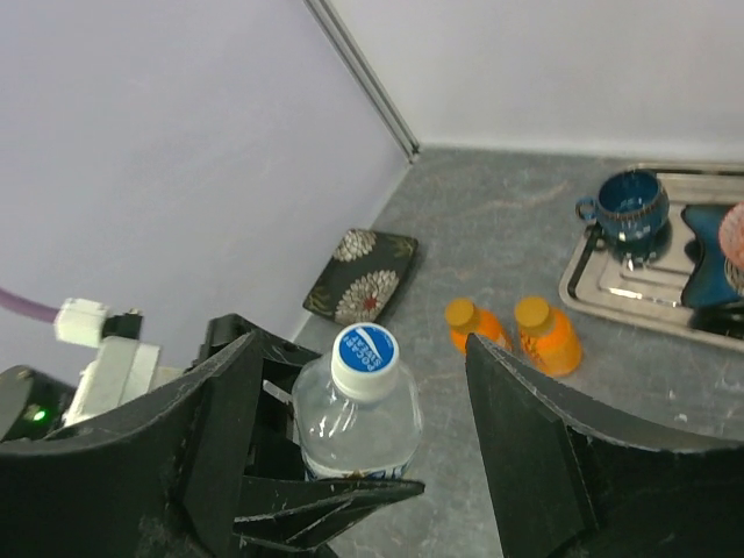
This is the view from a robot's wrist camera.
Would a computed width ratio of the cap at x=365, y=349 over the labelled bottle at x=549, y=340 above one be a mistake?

yes

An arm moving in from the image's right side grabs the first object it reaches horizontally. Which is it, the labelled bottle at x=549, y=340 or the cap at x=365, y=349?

the labelled bottle

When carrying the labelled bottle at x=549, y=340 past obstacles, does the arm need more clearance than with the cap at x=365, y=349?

yes

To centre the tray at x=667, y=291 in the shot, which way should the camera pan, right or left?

right

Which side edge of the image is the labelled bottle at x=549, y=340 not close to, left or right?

left

